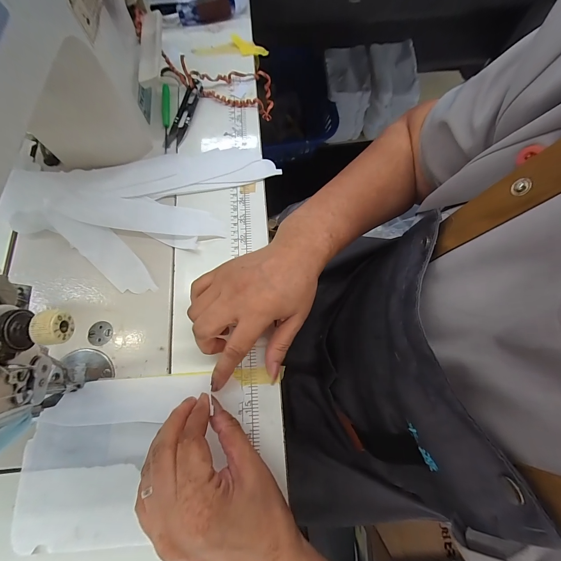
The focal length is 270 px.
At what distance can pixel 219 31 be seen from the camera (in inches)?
16.37

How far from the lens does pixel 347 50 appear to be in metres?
0.847

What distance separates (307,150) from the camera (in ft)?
2.906

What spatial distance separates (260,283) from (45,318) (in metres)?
0.141

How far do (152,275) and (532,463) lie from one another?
0.335 metres

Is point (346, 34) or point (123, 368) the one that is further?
point (346, 34)

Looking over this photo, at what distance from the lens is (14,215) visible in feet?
0.971

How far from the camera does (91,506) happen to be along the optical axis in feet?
0.752

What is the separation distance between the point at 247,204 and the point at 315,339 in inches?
9.78

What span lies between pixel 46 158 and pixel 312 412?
1.627ft

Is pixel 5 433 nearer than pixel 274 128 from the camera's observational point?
Yes

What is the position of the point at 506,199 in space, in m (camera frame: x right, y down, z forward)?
(0.150, -0.054, 0.178)

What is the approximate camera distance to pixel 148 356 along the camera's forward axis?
0.270 meters

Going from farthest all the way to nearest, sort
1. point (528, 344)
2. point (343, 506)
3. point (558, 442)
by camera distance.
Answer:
1. point (343, 506)
2. point (528, 344)
3. point (558, 442)

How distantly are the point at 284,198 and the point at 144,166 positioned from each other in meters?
0.778

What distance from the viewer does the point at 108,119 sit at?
28.7 cm

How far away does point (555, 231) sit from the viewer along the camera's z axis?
0.157 metres

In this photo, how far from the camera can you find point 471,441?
172 millimetres

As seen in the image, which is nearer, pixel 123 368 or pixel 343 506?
pixel 123 368

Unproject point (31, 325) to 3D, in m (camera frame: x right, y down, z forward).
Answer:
(-0.136, 0.025, 0.148)

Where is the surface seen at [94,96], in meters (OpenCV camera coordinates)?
(-0.183, -0.180, 0.264)

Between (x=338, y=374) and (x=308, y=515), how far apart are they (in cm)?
19.7

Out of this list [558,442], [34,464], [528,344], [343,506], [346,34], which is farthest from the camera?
[346,34]
